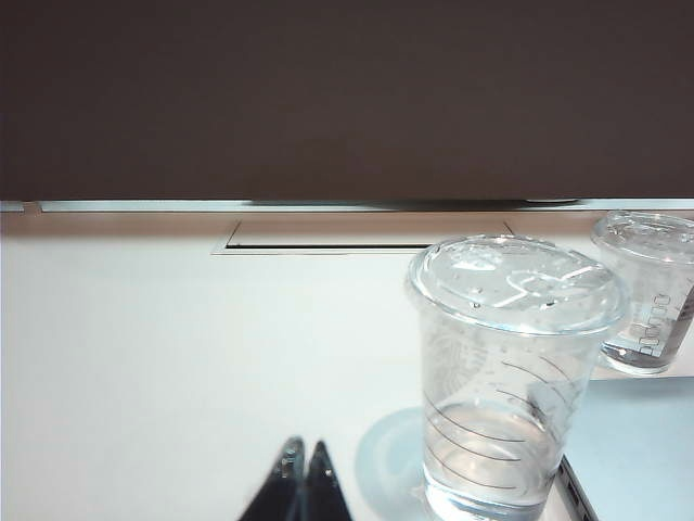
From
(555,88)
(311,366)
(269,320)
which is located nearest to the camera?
(311,366)

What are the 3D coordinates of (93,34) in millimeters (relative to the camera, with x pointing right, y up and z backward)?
(-318, 276, -598)

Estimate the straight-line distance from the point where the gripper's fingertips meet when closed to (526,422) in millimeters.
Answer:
167

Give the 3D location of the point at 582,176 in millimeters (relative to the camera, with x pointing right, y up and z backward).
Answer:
(326, 123, -711)

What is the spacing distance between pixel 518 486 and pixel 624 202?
25.77 inches

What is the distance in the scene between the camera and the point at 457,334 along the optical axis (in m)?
0.21

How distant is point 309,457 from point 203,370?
0.13m

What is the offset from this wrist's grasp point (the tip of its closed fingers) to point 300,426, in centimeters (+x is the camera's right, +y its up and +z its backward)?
(-2.9, -7.6, -24.6)

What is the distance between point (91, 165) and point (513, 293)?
65.6 centimetres

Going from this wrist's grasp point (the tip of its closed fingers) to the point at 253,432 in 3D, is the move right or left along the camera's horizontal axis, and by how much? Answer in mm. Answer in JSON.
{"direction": "left", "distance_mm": 61}

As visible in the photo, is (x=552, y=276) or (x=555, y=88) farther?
(x=555, y=88)

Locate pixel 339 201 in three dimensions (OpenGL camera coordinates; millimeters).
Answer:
(-24, 88, -718)

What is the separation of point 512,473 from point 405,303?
25.9cm

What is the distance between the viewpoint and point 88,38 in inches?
23.66

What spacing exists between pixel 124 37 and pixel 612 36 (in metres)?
0.60

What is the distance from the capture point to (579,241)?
64.2 centimetres

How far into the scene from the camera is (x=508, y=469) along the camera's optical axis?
0.802 ft

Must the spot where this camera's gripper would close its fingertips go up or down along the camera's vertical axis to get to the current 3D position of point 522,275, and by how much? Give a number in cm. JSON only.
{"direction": "up", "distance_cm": 3.2}

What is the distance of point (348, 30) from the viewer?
1.981 feet

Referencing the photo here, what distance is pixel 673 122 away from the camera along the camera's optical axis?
67.6cm

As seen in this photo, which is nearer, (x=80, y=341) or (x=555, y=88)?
(x=80, y=341)

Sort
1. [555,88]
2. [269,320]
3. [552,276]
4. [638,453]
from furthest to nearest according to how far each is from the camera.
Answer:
[555,88]
[269,320]
[638,453]
[552,276]

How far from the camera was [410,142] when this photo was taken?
2.220ft

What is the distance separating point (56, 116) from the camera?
647mm

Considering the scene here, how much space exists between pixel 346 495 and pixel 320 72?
0.51 metres

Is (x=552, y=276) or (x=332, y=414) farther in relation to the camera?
(x=332, y=414)

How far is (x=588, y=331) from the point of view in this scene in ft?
0.63
